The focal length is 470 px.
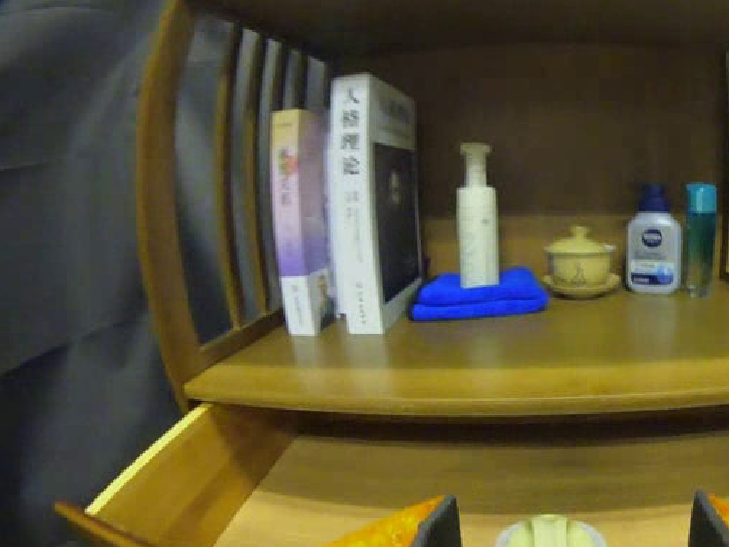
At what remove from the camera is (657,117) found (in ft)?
1.583

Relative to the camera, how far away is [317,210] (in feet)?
1.530

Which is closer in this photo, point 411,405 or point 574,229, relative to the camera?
point 411,405

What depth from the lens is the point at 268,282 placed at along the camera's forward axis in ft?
1.626

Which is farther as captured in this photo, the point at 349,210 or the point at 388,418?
the point at 388,418

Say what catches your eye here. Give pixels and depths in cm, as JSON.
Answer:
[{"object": "folded blue cloth", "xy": [480, 297], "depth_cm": 44.5}, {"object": "small lidded cup", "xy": [582, 261], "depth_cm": 44.3}, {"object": "white pump bottle", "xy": [478, 219], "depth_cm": 48.9}, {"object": "countertop", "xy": [548, 355], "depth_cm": 32.2}, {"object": "squat bottle", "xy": [651, 242], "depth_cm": 43.3}]

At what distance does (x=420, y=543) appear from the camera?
0.106 m

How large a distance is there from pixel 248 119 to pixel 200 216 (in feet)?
1.224

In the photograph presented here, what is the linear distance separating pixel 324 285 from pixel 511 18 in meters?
0.385

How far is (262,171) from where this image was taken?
0.484m

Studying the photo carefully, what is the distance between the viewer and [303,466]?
1.355 ft

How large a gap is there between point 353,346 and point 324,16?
0.387 meters

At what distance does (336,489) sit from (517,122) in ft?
1.665

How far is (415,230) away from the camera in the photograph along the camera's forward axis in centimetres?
56.4

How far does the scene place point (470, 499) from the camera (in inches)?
12.58

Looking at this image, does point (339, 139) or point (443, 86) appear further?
point (443, 86)

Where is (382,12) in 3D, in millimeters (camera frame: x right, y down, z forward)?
(-19, -317, 446)

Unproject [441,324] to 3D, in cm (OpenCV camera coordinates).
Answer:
(7.2, 5.5, 43.6)
